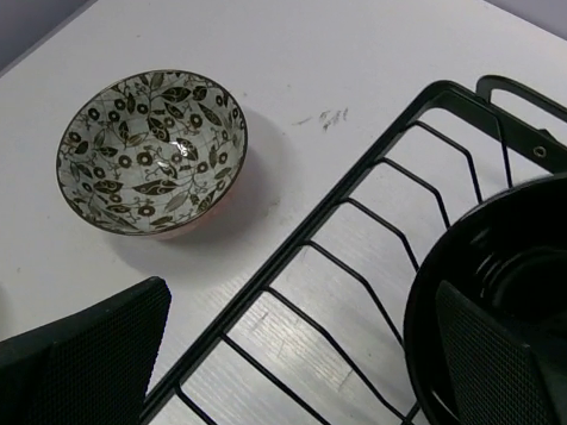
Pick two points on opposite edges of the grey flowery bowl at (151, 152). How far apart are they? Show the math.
True size ≈ 10.8 cm
Opposite edges: (152, 72), (152, 235)
Size in pixels = 235 − 72 = 163 px
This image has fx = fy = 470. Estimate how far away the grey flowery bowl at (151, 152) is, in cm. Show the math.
Distance from the camera = focal length × true size ÷ size in pixels = 470 × 10.8 ÷ 163 = 31.1 cm
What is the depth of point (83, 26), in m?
0.403
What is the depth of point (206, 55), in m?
0.383
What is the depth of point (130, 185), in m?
0.321
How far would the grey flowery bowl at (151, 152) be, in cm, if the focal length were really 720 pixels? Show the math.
Distance from the camera = focal length × true size ÷ size in pixels = 720 × 10.8 ÷ 163 = 47.7 cm
